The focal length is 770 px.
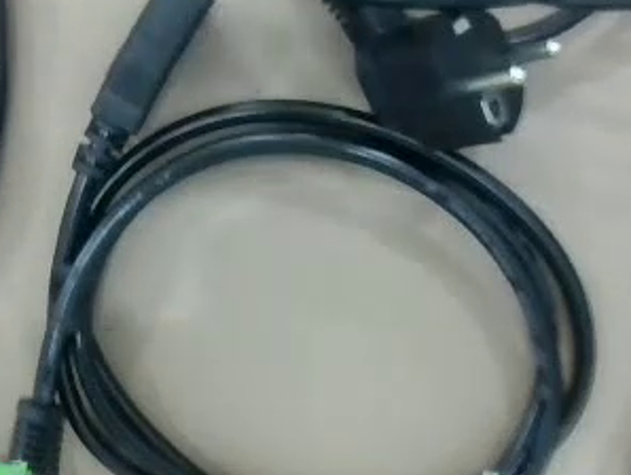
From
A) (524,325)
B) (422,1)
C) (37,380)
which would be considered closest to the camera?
(422,1)

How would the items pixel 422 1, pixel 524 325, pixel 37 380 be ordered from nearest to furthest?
pixel 422 1, pixel 37 380, pixel 524 325

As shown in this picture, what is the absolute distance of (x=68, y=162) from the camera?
0.225 metres

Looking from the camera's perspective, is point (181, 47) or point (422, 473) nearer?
point (181, 47)

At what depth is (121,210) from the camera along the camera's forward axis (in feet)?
0.698

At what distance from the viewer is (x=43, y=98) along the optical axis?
223 mm

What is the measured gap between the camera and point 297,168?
0.747 ft

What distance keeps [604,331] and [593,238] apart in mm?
31

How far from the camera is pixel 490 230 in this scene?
0.219 metres

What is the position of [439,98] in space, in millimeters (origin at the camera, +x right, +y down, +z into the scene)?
(32, -36, 196)

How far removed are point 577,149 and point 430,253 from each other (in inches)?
2.24

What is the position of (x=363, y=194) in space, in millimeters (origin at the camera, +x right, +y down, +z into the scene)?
(14, -13, 229)

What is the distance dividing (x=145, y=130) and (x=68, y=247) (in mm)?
41

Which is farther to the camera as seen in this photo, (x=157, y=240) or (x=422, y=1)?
(x=157, y=240)

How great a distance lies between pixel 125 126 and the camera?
0.206 metres

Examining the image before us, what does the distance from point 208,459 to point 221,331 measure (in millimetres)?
42

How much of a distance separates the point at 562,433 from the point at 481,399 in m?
0.029

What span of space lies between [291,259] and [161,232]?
0.040 metres

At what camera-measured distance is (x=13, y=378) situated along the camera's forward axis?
231 millimetres

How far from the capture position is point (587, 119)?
229 mm

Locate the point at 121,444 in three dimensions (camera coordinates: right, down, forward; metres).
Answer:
(-0.060, 0.064, 0.226)

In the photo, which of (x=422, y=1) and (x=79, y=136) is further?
(x=79, y=136)

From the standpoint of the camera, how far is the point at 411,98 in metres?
0.200
